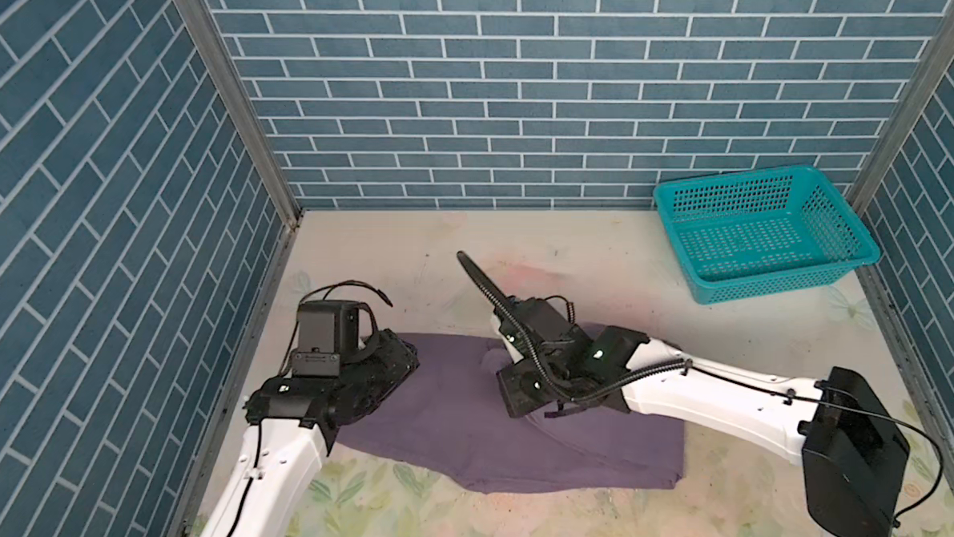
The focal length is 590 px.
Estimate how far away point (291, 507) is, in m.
0.505
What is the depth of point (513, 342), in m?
0.661
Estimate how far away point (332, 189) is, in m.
1.233
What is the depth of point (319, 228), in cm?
121.4
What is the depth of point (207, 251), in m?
0.980
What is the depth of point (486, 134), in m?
1.115
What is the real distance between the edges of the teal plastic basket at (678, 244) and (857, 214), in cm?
33.2
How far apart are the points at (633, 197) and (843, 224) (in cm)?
41.0
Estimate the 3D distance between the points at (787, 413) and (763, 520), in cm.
44.3
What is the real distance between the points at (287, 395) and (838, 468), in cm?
48.3
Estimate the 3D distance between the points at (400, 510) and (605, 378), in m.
0.447
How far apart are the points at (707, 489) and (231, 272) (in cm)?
87.8
